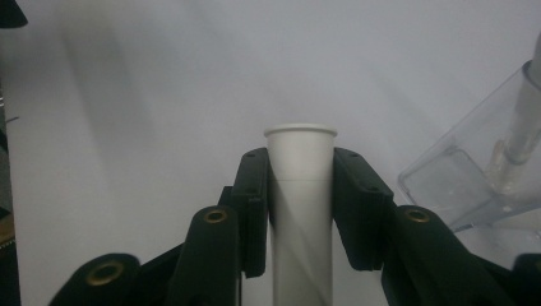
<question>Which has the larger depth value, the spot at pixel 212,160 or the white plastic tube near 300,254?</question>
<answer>spot at pixel 212,160</answer>
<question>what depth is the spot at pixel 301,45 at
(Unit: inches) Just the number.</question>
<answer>9.3</answer>
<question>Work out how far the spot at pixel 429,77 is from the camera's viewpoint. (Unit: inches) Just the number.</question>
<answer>8.9</answer>
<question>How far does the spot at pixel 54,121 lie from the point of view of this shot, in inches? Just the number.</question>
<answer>7.7</answer>
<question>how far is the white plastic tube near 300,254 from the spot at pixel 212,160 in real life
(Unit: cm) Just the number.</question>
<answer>11.9</answer>
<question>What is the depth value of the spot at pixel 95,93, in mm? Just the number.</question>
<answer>207</answer>
